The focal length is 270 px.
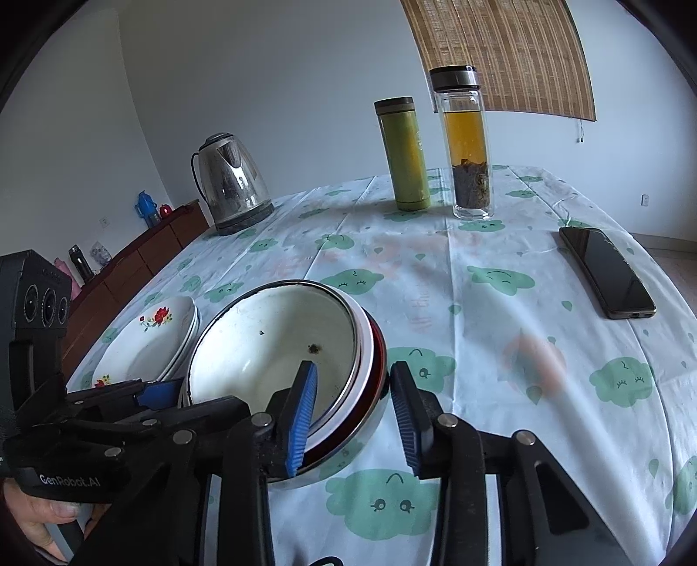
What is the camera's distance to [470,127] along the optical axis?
0.875ft

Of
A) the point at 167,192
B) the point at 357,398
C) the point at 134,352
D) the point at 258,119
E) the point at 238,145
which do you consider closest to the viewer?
the point at 357,398

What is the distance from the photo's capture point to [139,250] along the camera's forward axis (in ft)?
5.17

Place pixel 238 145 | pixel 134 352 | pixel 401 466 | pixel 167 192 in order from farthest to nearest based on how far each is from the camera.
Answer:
1. pixel 167 192
2. pixel 238 145
3. pixel 134 352
4. pixel 401 466

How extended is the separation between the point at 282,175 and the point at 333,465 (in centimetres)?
203.0

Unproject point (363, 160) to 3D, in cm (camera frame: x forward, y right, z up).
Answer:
(158.5, 8.1, 91.7)

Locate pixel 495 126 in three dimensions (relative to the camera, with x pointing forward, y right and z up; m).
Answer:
(1.216, 0.887, 1.069)

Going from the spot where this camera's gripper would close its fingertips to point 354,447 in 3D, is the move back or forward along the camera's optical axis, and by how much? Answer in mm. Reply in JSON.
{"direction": "back", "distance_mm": 25}

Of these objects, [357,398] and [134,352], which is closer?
[357,398]

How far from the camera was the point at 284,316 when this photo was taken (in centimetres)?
17.3

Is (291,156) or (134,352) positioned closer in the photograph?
(134,352)

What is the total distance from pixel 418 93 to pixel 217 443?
1.78 meters

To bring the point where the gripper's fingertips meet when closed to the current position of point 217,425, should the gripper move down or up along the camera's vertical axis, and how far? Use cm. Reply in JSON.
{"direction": "down", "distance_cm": 2.0}

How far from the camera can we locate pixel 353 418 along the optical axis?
100 millimetres

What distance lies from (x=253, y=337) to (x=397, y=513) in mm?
142

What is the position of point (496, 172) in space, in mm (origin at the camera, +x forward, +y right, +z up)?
(501, 337, 295)

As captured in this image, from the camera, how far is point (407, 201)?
1.327 feet

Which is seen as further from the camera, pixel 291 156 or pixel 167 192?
pixel 167 192

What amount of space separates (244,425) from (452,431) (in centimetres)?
6.5

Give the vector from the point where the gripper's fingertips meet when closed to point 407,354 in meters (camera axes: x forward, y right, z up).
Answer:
(0.064, 0.041, -0.004)

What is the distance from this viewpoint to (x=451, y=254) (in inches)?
10.88

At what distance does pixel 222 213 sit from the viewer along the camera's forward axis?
0.57 meters

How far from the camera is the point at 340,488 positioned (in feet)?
0.42

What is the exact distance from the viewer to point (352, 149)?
1.55 metres

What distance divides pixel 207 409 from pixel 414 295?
0.20 meters

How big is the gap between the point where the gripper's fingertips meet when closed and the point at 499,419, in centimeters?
9.7

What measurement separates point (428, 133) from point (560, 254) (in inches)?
59.91
